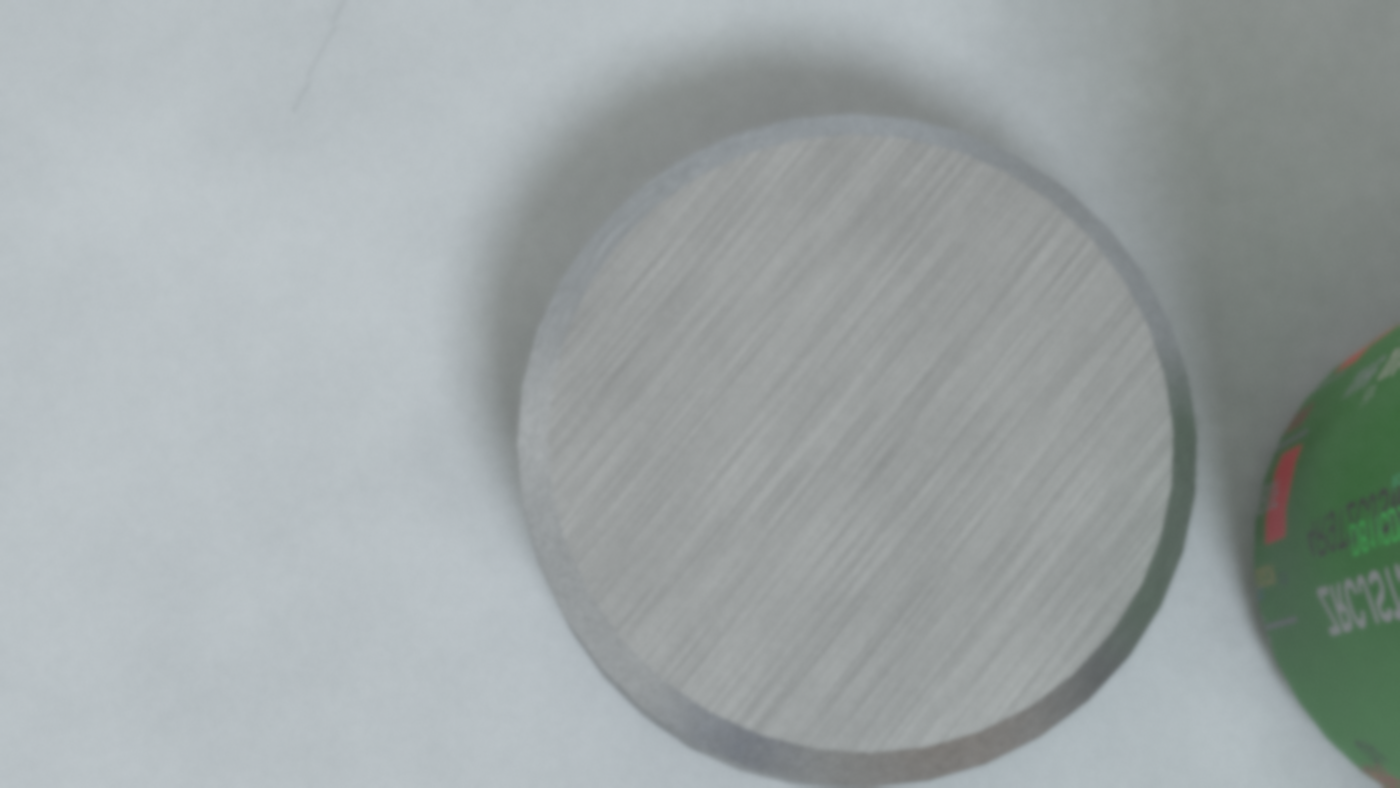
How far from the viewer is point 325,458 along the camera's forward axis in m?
0.299

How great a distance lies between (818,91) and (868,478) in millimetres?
71

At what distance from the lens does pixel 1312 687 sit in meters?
0.281

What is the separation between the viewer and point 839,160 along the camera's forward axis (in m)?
0.272

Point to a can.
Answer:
[856, 451]

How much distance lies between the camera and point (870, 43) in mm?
312

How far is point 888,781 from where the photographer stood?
0.261 m

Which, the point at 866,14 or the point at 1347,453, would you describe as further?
the point at 866,14

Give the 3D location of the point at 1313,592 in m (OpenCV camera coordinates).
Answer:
(0.076, 0.025, 0.268)

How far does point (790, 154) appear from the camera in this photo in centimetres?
27.2

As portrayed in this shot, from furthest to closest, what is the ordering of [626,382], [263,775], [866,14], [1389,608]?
[866,14] > [263,775] > [626,382] > [1389,608]

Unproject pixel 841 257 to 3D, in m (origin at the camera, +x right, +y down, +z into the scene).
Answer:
(0.018, -0.017, 0.270)

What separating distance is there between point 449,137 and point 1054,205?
89 millimetres

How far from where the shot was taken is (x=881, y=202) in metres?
0.271

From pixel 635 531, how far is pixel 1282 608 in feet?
0.284

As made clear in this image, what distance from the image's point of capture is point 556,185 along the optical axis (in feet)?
1.007

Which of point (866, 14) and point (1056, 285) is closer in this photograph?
point (1056, 285)
